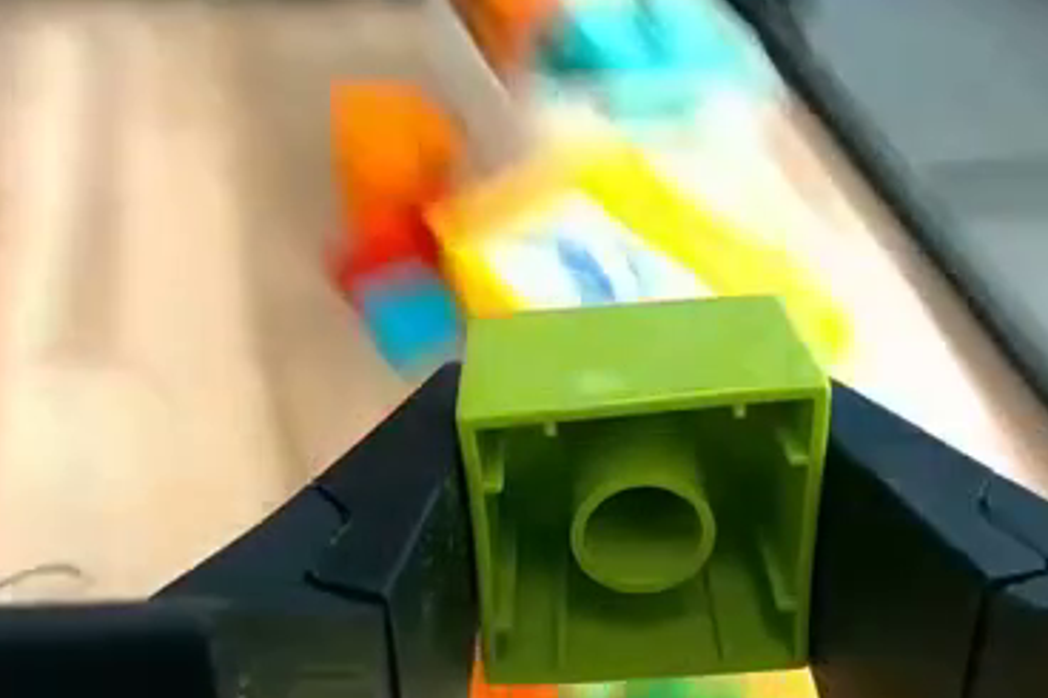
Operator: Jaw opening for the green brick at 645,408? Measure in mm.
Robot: roughly 32 millimetres
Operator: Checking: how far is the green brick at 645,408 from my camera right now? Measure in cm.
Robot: roughly 8.2 centimetres
